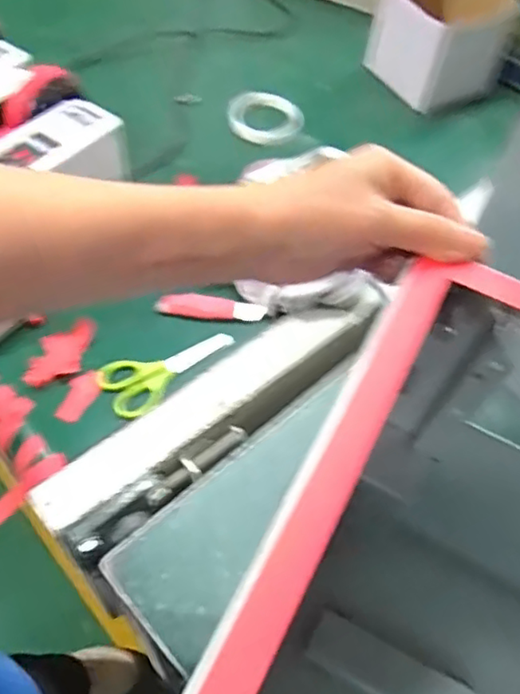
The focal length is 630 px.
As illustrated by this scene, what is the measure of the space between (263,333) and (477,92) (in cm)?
51.9

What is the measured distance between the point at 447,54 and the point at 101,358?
59.2 cm

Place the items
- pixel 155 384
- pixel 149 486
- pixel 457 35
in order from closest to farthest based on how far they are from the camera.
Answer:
pixel 149 486 → pixel 155 384 → pixel 457 35

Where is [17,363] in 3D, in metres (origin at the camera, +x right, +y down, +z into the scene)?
(-0.227, 0.015, 0.588)

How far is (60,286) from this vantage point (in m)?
0.28

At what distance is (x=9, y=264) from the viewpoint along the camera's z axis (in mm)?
262

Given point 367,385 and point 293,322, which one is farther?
point 293,322

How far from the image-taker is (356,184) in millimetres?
269

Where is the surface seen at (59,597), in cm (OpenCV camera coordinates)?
(-41.6, 52.1, 129.6)

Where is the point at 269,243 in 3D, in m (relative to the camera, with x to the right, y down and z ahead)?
(0.004, -0.046, 0.278)

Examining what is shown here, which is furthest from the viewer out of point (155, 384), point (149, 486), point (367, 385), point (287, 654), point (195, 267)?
point (155, 384)

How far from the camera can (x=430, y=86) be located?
0.84m

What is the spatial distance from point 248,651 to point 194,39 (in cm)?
87.4

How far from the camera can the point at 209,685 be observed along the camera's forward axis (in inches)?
7.40

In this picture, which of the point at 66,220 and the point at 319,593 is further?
the point at 319,593

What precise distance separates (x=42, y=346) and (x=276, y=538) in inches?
17.68

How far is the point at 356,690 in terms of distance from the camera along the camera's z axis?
0.46 metres

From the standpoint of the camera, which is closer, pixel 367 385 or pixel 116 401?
pixel 367 385

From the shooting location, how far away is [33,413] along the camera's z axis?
1.851 ft

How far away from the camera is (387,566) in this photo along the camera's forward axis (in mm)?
497

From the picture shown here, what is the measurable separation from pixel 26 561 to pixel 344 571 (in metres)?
1.01

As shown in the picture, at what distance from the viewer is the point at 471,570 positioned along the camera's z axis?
50.0cm

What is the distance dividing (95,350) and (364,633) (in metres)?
0.35
